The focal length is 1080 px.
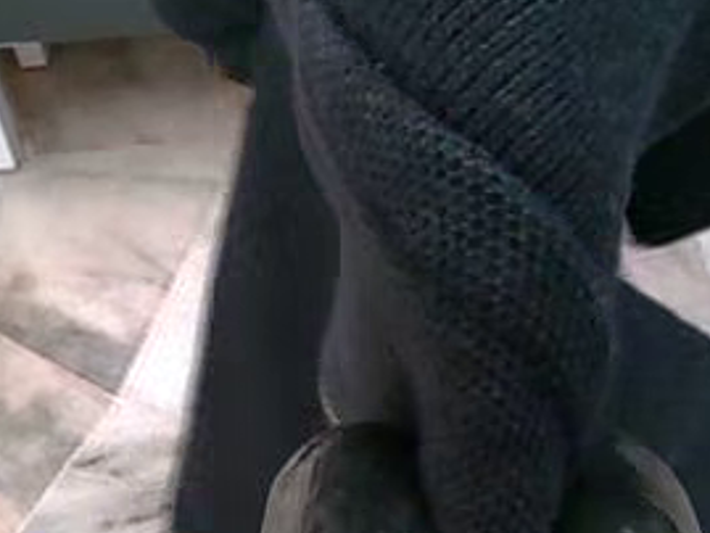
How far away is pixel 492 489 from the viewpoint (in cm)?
6.4

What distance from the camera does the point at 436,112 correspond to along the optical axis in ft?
0.217

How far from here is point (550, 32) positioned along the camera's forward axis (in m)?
0.066

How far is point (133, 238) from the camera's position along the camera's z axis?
1190 mm

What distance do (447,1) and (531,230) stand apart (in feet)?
0.049

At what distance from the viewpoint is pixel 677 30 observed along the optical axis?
0.073 metres

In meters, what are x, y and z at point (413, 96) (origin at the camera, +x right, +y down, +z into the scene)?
(0.004, -0.010, 0.067)

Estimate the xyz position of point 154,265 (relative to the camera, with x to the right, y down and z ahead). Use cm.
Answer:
(-21.4, 0.0, 115.8)

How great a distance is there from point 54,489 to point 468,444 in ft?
3.085

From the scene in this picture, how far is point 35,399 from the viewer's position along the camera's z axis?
102.6 cm

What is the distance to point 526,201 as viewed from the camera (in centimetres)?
6.3

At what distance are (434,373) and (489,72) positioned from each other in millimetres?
18

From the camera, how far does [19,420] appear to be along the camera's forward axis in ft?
3.306

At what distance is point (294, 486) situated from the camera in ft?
0.241

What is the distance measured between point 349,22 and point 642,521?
3.6 centimetres

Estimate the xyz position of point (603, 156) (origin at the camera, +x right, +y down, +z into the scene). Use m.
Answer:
(0.015, -0.007, 0.067)
